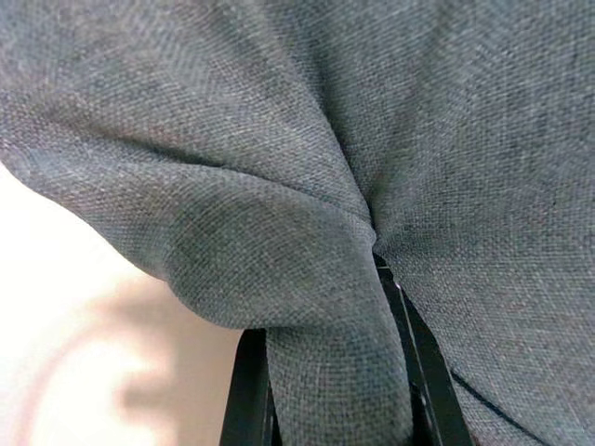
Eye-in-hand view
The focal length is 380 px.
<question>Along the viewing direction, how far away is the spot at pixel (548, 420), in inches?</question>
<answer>3.1in.</answer>
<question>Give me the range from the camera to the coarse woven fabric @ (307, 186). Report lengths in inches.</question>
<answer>2.6in.</answer>
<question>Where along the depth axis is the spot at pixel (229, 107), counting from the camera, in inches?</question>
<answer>2.5in.</answer>
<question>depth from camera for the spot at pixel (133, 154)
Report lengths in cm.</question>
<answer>6.4cm.</answer>
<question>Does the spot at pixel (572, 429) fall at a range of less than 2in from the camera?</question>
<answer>No.</answer>
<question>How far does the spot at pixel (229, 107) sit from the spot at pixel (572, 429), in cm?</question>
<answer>9.2cm.</answer>
